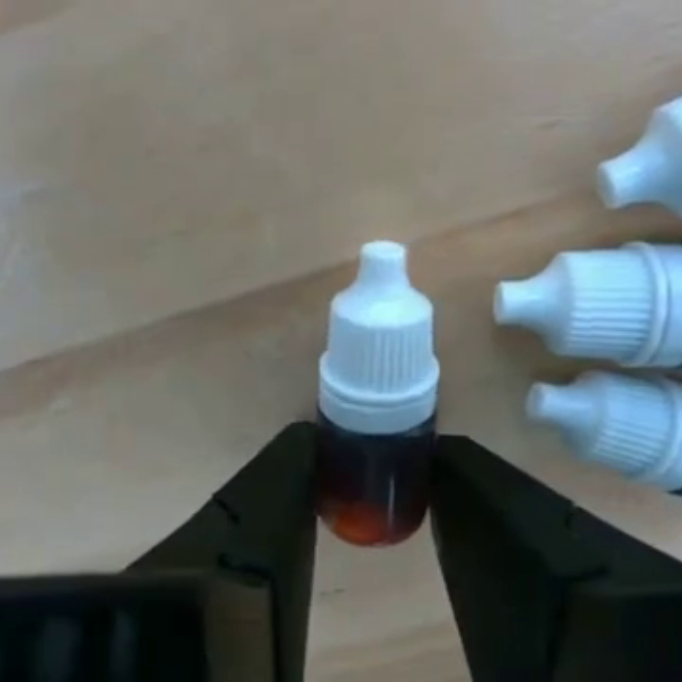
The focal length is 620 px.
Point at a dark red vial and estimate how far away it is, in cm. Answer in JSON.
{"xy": [376, 466], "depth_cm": 9.5}
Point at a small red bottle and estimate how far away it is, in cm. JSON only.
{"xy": [379, 368], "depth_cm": 8.8}
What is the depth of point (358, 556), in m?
0.126
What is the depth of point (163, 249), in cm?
9.1
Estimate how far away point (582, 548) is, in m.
0.065
